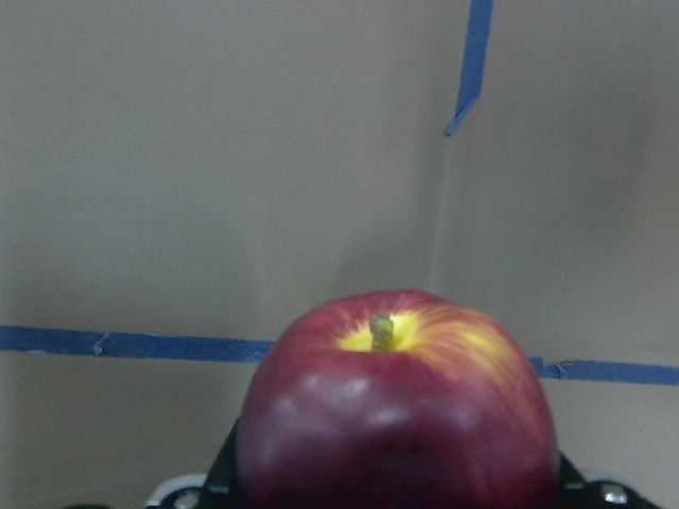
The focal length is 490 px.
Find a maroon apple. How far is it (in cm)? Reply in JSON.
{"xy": [393, 398], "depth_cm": 12.4}
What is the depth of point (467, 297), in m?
0.217
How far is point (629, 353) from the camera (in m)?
0.234
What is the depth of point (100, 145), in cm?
18.5
